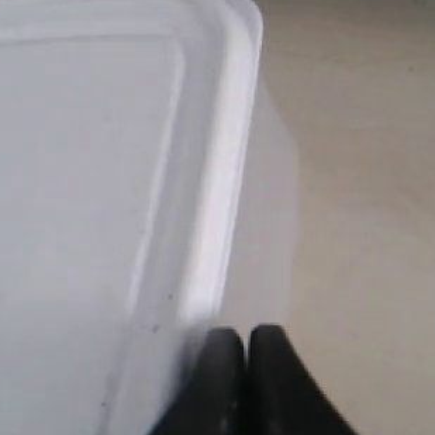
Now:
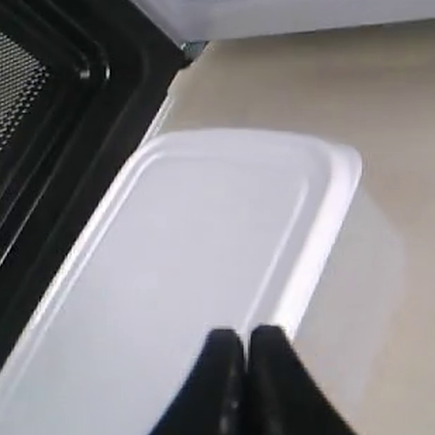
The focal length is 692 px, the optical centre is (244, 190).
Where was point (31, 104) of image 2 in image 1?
out of view
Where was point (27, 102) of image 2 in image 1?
out of view
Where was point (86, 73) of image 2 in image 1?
out of view
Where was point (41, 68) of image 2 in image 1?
out of view
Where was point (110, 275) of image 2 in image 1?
out of view
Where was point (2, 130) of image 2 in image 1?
out of view
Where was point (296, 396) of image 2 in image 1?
on the gripper
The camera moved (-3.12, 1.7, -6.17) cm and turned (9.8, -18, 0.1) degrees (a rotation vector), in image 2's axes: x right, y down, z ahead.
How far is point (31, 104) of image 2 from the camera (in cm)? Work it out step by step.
Same point in image 1: out of view, so can't triangulate
Depth ~ 38.4 cm
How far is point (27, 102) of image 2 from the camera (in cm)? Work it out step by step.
Same point in image 1: out of view, so can't triangulate
Depth ~ 38.4 cm
